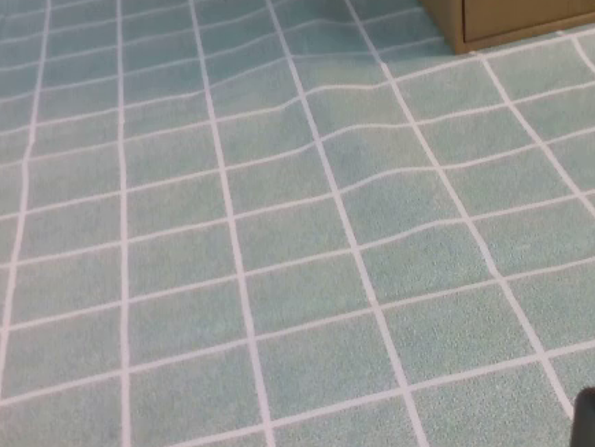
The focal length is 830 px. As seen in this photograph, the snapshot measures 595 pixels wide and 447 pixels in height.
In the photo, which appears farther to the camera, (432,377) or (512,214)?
(512,214)

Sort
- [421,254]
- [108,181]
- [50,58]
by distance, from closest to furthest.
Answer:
[421,254]
[108,181]
[50,58]

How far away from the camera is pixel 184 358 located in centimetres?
28.6

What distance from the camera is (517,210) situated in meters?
0.317

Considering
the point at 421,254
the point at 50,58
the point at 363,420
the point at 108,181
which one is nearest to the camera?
the point at 363,420

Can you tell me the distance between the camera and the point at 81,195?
376 millimetres

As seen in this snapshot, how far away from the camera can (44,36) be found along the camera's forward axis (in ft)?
1.697

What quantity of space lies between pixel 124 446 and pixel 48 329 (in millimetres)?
69

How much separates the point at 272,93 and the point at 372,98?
52mm

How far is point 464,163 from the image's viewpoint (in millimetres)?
346

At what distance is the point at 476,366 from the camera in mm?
261

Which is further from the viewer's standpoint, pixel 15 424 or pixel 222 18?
pixel 222 18

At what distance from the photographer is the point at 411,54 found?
16.73 inches

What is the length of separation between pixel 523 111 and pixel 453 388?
159mm

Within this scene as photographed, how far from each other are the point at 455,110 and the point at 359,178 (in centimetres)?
6.3

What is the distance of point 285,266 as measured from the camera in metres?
0.314

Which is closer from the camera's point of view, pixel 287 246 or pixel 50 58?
pixel 287 246

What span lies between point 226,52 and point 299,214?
0.155 meters

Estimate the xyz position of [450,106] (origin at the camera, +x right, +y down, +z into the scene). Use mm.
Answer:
(70, -53, 382)

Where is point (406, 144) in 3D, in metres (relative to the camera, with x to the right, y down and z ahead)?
(0.047, -0.034, 0.363)

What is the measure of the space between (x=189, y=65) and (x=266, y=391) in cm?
23.9

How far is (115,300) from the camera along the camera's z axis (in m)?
0.315

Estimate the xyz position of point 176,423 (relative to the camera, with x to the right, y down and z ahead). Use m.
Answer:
(-0.039, 0.064, 0.264)
